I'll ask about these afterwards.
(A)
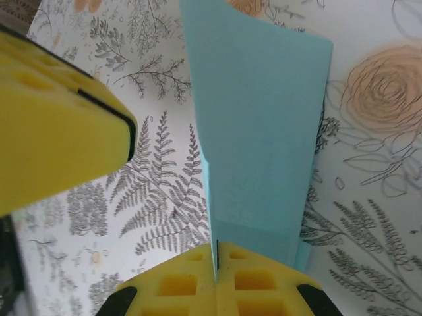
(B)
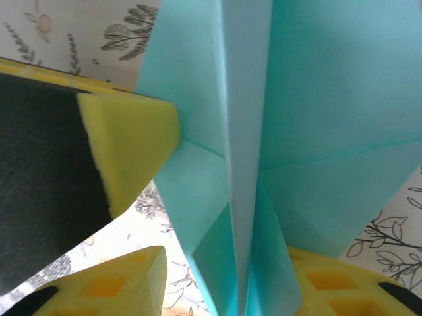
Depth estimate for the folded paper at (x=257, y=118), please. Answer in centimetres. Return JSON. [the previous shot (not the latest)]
{"result_cm": 14.2}

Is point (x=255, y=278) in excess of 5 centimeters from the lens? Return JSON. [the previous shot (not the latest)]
{"result": true}

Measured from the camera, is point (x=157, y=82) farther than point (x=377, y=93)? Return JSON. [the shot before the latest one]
{"result": true}

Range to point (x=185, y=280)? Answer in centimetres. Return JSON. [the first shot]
{"result_cm": 7.1}

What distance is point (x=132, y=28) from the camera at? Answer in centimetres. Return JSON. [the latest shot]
{"result_cm": 10.0}

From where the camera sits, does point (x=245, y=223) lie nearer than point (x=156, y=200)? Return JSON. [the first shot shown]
{"result": true}

